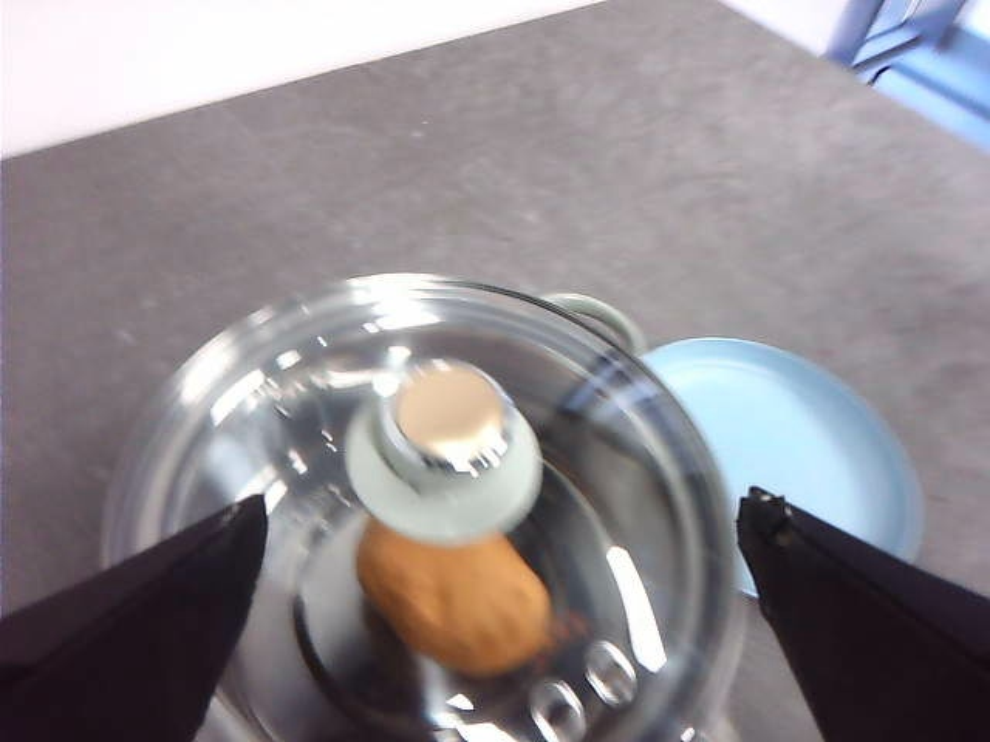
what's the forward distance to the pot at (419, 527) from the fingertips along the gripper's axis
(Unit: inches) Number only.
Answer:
3.8
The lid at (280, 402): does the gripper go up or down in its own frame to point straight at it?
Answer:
down
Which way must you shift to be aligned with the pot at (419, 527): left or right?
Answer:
left
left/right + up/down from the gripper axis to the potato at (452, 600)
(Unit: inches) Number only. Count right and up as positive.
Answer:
-0.9, -4.8
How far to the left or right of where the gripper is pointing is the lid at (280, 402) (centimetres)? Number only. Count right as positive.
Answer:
-10.4
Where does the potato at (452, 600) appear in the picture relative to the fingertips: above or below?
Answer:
below
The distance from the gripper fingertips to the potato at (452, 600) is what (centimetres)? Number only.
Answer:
17.7
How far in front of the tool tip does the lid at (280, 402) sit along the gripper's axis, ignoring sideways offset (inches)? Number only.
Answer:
7.3
